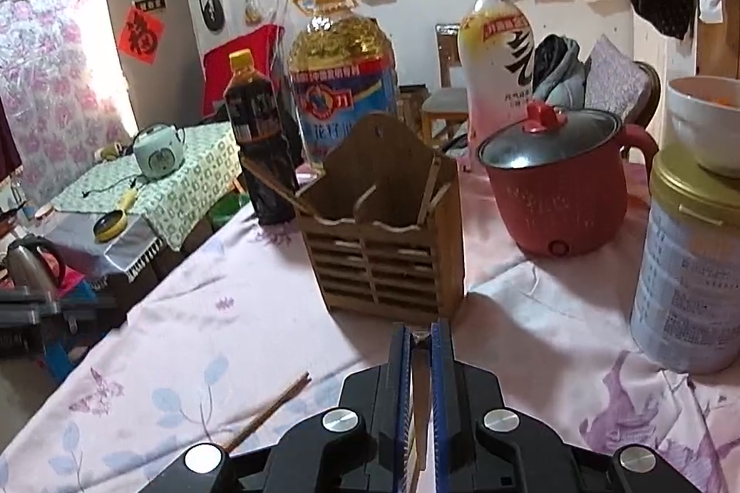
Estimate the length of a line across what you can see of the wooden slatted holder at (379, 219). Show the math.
Real size ≈ 19.8 cm
Opposite edges: (372, 114), (385, 316)
Size in the image = √((385 − 372)² + (316 − 114)²) = 202 px
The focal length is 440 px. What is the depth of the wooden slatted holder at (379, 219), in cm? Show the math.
Depth = focal length × real size / size in the image = 440 × 19.8 / 202 = 43.1 cm
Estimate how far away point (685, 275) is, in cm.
29.4
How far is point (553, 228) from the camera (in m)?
0.453
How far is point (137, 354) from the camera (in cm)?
41.7
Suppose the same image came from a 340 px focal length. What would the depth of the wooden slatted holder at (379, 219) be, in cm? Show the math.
Depth = focal length × real size / size in the image = 340 × 19.8 / 202 = 33.3 cm
